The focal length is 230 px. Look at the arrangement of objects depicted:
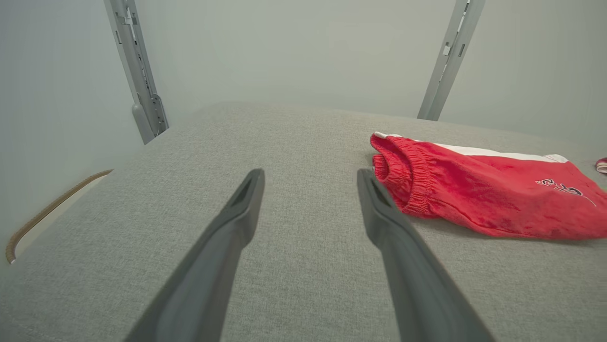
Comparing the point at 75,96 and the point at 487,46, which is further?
the point at 487,46

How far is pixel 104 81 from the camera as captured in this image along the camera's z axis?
61.2cm

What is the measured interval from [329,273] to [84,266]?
8.69 inches

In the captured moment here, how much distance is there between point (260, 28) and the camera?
697 mm

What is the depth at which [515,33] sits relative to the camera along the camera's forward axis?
61.8 cm

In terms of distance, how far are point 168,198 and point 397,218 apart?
0.26 m

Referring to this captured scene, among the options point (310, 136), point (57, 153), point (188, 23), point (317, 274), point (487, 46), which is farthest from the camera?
point (188, 23)

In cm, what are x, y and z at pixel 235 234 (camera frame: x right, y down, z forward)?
(-2.2, 2.2, 7.4)

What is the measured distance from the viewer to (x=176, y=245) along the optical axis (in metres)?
0.21

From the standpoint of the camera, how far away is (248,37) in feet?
2.35

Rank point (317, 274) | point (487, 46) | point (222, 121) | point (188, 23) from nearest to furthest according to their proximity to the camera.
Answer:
point (317, 274) → point (222, 121) → point (487, 46) → point (188, 23)

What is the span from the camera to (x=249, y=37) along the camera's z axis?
28.18 inches

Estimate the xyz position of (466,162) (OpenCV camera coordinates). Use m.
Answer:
(0.184, -0.002, 0.255)

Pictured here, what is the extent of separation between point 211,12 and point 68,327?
794 millimetres

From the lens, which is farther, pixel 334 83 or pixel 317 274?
pixel 334 83

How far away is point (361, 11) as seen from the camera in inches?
25.26

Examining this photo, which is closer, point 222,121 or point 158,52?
point 222,121

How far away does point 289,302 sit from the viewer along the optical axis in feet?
0.61

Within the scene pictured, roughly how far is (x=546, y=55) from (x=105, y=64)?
126.6 cm

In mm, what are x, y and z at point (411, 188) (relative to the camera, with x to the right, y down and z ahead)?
(113, 25, 240)

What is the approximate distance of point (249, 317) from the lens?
177 mm

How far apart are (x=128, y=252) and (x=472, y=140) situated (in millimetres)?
524

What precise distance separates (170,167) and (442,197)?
1.075 ft
